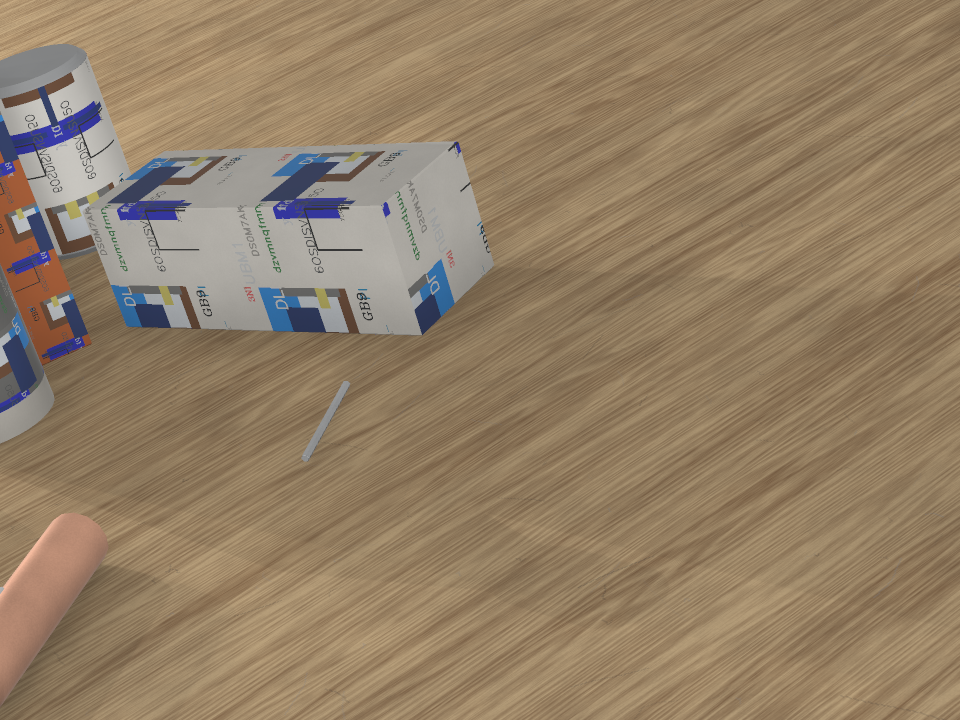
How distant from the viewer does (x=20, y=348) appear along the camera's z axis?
3.363 ft

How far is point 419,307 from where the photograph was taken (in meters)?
1.001

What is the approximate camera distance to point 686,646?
2.377 ft

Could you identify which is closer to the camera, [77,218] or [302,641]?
[302,641]

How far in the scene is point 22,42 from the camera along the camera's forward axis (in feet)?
5.592

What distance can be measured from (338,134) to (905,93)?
0.366 metres

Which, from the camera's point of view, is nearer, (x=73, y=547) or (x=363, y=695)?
(x=363, y=695)

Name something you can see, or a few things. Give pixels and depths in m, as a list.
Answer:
- box [293, 238]: 1.014 m
- can [61, 139]: 1.194 m

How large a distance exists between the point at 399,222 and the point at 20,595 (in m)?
0.266

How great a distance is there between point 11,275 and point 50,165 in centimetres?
14.1

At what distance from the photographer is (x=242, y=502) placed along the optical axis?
904 millimetres

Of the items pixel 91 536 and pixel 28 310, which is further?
pixel 28 310

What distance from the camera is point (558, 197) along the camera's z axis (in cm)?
111.2

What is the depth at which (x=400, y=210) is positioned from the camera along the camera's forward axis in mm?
986

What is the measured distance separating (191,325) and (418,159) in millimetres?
161

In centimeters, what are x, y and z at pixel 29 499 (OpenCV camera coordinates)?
(-20.9, 6.5, 96.2)

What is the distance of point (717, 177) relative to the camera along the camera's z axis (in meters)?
1.079

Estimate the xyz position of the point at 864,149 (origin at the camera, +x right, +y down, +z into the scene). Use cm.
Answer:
(19.6, -10.7, 106.0)
